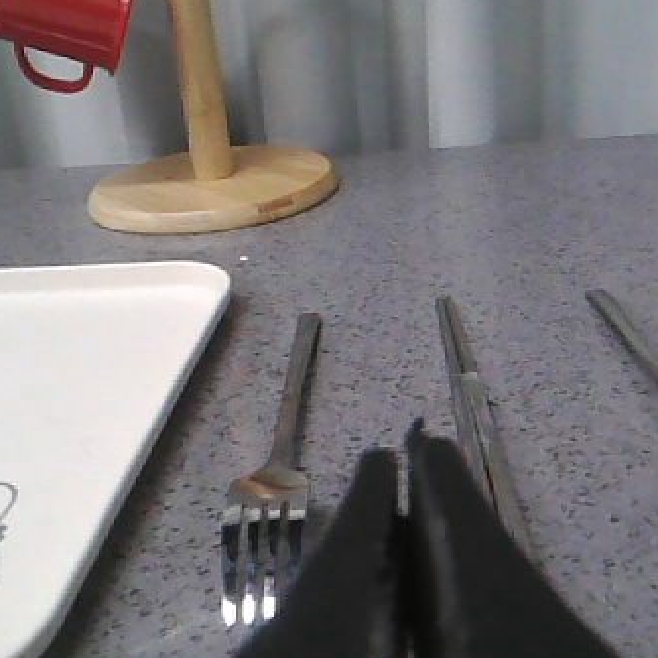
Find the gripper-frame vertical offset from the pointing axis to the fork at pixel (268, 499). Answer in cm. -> 8.7 centimeters down.
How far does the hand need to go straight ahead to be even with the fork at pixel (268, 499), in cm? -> 12.8 centimeters.
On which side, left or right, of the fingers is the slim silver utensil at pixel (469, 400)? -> Right.
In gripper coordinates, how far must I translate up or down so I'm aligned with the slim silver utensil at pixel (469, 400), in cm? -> 9.9 centimeters down.
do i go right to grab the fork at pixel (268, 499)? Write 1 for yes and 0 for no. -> 0
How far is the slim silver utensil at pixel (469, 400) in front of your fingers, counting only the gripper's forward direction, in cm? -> 20.5 centimeters.
